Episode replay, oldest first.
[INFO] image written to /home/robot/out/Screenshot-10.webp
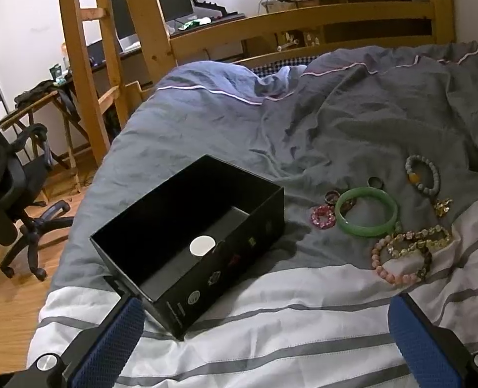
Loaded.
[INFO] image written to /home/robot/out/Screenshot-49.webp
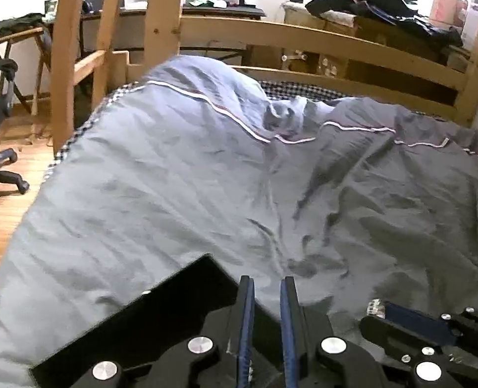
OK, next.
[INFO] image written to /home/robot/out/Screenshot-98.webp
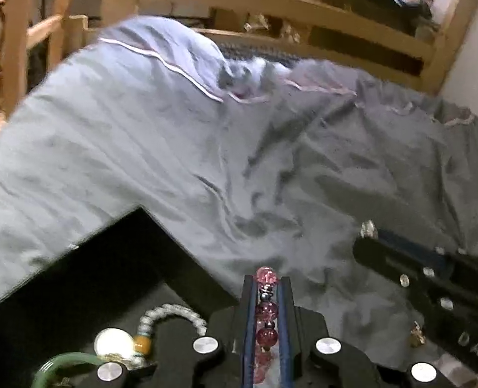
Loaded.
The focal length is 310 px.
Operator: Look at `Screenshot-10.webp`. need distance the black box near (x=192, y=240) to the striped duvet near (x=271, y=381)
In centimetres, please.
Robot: 20.1 centimeters.
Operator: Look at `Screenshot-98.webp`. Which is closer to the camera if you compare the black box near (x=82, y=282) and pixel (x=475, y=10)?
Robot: The black box near (x=82, y=282).
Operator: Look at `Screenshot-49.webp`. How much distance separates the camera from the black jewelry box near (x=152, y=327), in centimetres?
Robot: 22.6 centimeters.
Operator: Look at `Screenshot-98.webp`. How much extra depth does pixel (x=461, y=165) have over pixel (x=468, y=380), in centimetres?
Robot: 25.1 centimeters.
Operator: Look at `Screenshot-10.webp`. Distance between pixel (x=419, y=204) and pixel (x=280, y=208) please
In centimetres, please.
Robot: 16.5 centimeters.
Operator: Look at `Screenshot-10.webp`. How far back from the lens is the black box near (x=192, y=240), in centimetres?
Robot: 35.7 centimeters.
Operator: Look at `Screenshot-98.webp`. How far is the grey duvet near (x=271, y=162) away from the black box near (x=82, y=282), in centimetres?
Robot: 27.3 centimeters.
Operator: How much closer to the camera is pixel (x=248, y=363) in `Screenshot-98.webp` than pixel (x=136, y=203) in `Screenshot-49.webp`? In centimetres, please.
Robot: 25.5 centimeters.
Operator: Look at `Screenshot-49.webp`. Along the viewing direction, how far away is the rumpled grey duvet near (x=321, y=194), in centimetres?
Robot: 42.9 centimeters.
